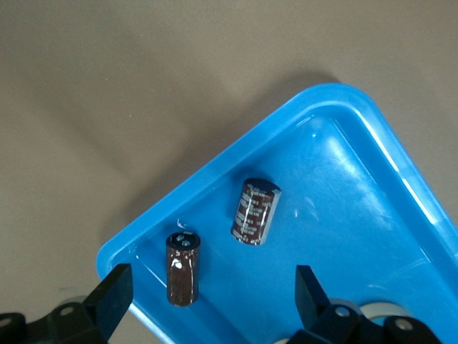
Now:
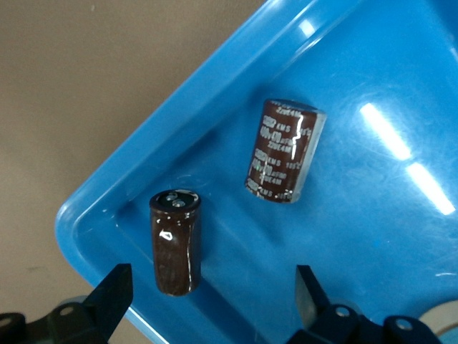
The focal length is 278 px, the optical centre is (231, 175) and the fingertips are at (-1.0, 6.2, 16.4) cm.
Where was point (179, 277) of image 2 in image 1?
[185, 293]
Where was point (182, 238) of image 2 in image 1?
[188, 266]
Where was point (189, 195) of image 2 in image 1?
[192, 236]
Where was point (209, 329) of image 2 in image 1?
[204, 331]
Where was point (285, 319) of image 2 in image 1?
[260, 324]
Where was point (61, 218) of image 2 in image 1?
[101, 254]
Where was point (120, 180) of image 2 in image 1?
[150, 228]
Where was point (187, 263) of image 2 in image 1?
[190, 283]
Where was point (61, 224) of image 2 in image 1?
[101, 258]
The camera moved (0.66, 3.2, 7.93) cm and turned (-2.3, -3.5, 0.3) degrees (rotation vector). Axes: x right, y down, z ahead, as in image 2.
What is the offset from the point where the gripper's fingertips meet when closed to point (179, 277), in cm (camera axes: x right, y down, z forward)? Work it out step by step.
Match in image 1: (185, 293)
Lens distortion: small
Without the rotation = (185, 293) rotated by (2.3, 3.5, -0.3) degrees = (203, 279)
Shift in x = 203 − 179 = 24 px
Pixels from centre = 203 − 231 = -28 px
Depth = (focal length × move right − pixels from centre × move ahead) / shift = (278 × 0.66 − (-28) × 7.93) / 24 = (183.48 − (-222.04)) / 24 = 405.52 / 24 = 16.9 cm
Right of the camera = (x − centre x) × depth / focal length = (179 − 231) × 16.9 / 278 = -3.2 cm
Down from the camera = (y − centre y) × depth / focal length = (277 − 175) × 16.9 / 278 = 6.2 cm
Offset = (right, down, depth) − fingertips = (-3.2, 6.2, 16.9) − (-1.0, 6.2, 16.4) = (-2.2, 0.0, 0.5) cm
Is that point where the fingertips would close? maybe
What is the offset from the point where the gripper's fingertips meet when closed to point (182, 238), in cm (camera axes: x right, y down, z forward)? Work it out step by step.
Match in image 1: (188, 266)
Lens distortion: small
Without the rotation = (188, 266) rotated by (2.3, 3.5, -0.3) degrees = (206, 253)
Shift in x = 206 − 182 = 24 px
Pixels from centre = 206 − 231 = -25 px
Depth = (focal length × move right − pixels from centre × move ahead) / shift = (278 × 0.66 − (-25) × 7.93) / 24 = (183.48 − (-198.25)) / 24 = 381.73 / 24 = 15.9 cm
Right of the camera = (x − centre x) × depth / focal length = (182 − 231) × 15.9 / 278 = -2.8 cm
Down from the camera = (y − centre y) × depth / focal length = (238 − 175) × 15.9 / 278 = 3.6 cm
Offset = (right, down, depth) − fingertips = (-2.8, 3.6, 15.9) − (-1.0, 6.2, 16.4) = (-1.8, -2.6, -0.5) cm
Is that point where the fingertips would close? no
